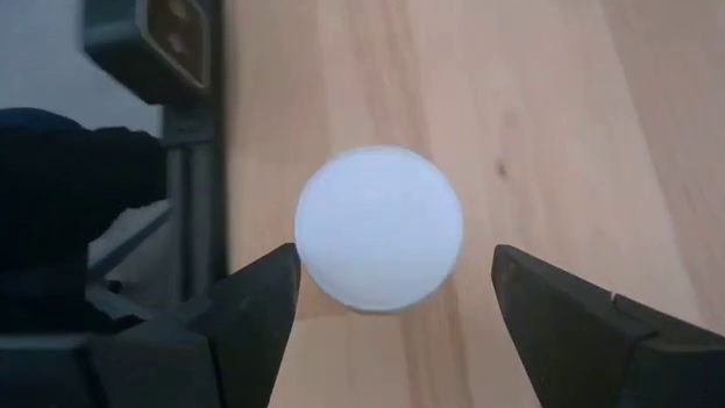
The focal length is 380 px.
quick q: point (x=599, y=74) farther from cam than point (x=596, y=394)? yes
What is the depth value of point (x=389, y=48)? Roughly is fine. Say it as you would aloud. eight inches
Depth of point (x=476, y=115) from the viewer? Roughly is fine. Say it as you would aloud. seven inches
